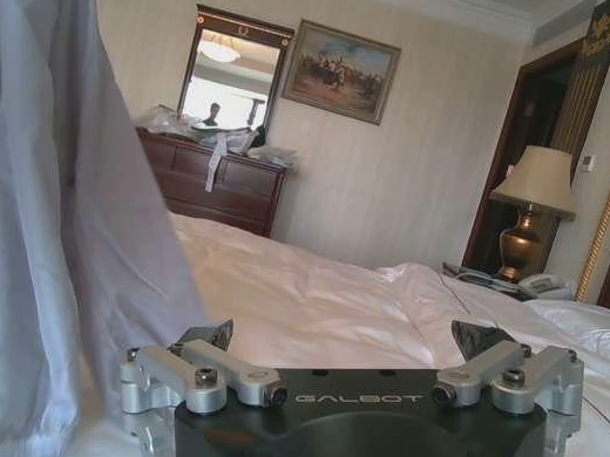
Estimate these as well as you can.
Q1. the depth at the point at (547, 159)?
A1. About 2.28m

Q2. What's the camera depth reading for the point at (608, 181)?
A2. About 2.20m

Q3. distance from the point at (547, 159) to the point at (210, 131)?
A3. About 2.15m

